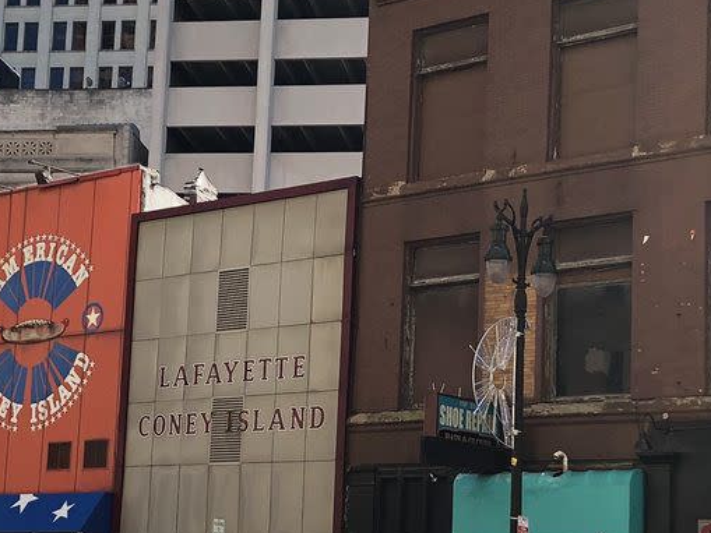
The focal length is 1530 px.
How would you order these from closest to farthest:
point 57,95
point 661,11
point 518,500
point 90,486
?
point 518,500 < point 661,11 < point 90,486 < point 57,95

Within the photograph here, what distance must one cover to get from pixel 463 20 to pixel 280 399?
26.9ft

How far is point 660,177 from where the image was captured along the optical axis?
2632 centimetres

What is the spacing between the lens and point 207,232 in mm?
32440

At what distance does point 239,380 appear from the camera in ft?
102

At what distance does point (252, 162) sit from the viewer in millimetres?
75541

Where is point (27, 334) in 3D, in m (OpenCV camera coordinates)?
(-7.67, 1.57, 35.21)

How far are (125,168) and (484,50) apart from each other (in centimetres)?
908

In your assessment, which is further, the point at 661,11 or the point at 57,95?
the point at 57,95

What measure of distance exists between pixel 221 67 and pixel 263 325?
49123 millimetres

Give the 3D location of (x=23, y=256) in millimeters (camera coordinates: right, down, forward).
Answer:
(-7892, -264, 35860)

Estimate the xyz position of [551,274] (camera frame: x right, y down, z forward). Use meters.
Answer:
(2.87, 0.12, 22.80)

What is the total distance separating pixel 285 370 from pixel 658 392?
7995 millimetres

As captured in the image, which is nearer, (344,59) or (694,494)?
(694,494)

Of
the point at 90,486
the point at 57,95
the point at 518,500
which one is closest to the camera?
the point at 518,500

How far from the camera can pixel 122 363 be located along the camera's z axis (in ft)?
108

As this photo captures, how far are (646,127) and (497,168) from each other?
291 cm

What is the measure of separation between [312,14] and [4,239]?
44195 mm

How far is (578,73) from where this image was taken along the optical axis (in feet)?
92.9

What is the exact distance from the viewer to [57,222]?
116ft

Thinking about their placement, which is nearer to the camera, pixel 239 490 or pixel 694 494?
pixel 694 494

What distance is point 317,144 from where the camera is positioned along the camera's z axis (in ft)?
254

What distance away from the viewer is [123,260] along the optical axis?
33.8 meters
